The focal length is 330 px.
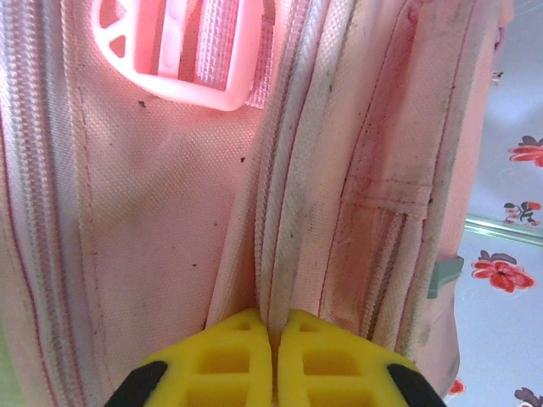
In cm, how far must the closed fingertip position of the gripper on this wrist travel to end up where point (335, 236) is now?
2.7

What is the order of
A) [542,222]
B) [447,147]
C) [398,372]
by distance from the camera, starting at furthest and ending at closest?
[542,222] > [447,147] > [398,372]

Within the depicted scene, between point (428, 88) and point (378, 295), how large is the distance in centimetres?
5.6

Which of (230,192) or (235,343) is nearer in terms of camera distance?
(235,343)

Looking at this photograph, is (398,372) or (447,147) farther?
(447,147)

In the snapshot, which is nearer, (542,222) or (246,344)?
(246,344)

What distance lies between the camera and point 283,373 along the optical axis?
2.39 inches

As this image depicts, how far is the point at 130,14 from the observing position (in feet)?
0.23

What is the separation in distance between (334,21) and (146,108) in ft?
0.15

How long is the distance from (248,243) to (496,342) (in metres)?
0.83

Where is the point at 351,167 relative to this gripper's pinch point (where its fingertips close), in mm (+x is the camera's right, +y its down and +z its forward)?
(22, -40, 2)

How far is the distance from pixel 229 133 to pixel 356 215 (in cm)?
4.3

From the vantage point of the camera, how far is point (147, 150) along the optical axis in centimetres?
8.2

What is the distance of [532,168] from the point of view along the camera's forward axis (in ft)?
1.93

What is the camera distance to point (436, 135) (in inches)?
3.23

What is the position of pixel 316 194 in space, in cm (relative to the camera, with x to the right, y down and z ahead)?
(1.1, -0.2, 8.6)

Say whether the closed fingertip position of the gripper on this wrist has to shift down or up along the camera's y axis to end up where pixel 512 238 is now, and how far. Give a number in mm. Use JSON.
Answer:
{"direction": "down", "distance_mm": 53}

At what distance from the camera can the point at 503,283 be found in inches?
29.14

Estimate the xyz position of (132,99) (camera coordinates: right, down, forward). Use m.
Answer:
(-0.032, -0.024, 0.077)

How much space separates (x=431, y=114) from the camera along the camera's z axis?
83 millimetres

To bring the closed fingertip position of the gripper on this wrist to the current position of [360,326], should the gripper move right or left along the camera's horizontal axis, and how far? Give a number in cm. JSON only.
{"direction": "right", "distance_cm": 2.5}

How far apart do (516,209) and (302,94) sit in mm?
820

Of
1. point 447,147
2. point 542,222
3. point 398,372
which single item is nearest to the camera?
point 398,372

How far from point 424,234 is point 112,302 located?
8.2 cm

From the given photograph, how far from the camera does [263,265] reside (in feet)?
0.26

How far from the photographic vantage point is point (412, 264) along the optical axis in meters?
0.09

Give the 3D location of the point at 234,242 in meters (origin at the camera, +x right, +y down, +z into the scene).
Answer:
(-0.009, 0.010, 0.084)
